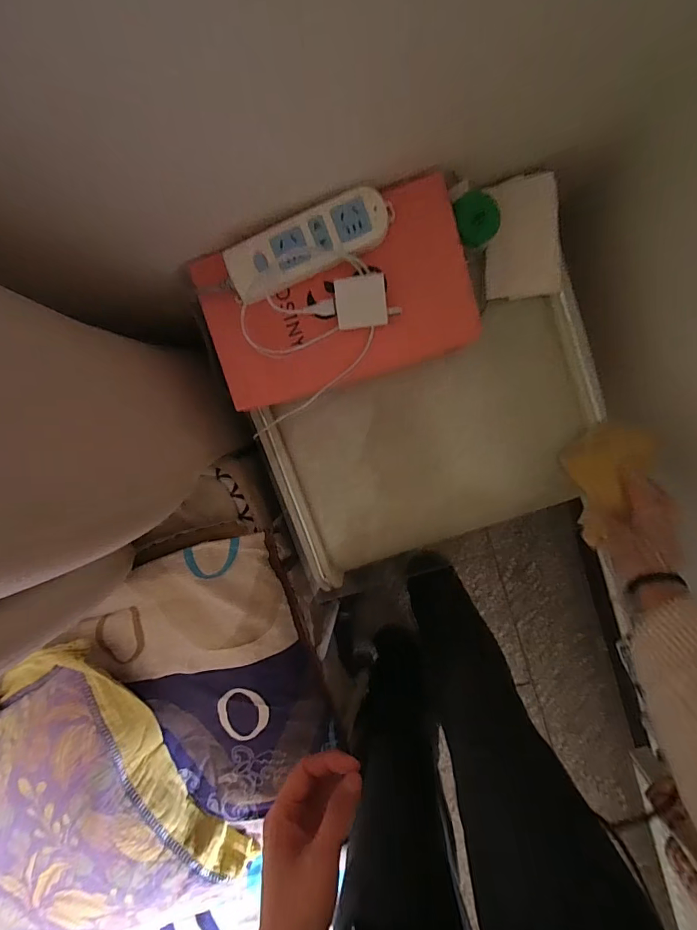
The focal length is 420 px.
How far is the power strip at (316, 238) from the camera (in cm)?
43.8
